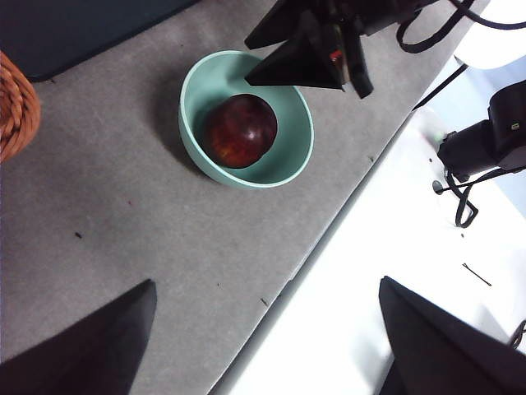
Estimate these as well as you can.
**Question:** how much to nudge the hand left or right for the wicker basket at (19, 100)
I need it in m.
**Answer:** 0.15 m left.

**Question:** Tell me which way, left or right, the TCP should go for the plum.
**Answer:** Left.

**Question:** Along the gripper's pointing direction, how far is the fingertip plane from the plum? I need it in m.
**Answer:** 0.19 m.

**Question:** Along the gripper frame's vertical axis, how far is the wicker basket from where the gripper points? I need it in m.
**Answer:** 0.05 m up.

**Question:** what's the forward distance to the wicker basket from the fingertips along the gripper's axis
I need it in m.
**Answer:** 0.12 m.

